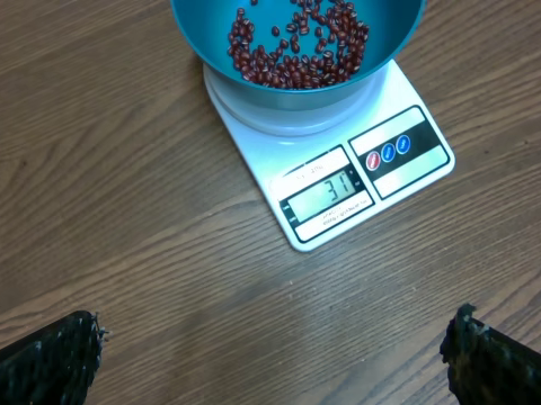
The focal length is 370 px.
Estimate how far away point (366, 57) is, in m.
0.282
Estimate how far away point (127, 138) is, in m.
0.326
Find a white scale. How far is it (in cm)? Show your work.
Location: (342, 158)
Opposite edges: (248, 163), (404, 76)
Size in pixels = √((404 − 248)² + (163 − 76)²) = 179 px
Actual size ≈ 15.1 cm
Depth = focal length × actual size / size in pixels = 370 × 15.1 / 179 = 31.2 cm
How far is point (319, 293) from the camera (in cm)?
29.3
